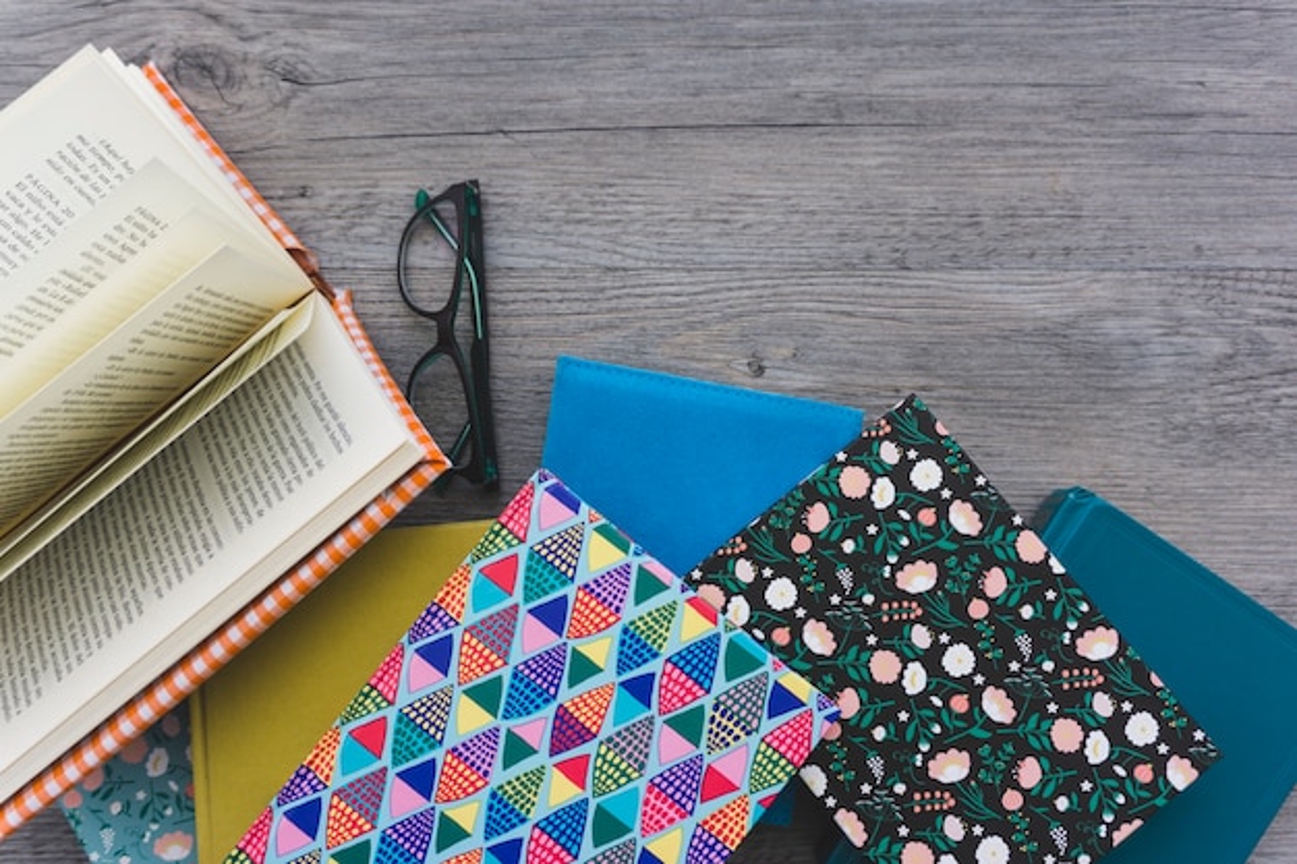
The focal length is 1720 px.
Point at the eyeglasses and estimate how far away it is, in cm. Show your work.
Position in the image: (421, 293)
Opposite edges: (438, 195), (467, 479)
Apparent span = √((467 − 438)² + (479 − 195)²) = 285 px
Real span ≈ 13.2 cm
Depth = focal length × real span ÷ apparent span = 1720 × 13.2 ÷ 285 = 79.7 cm
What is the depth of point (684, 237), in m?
0.795
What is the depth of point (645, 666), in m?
0.693
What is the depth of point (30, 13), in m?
0.793
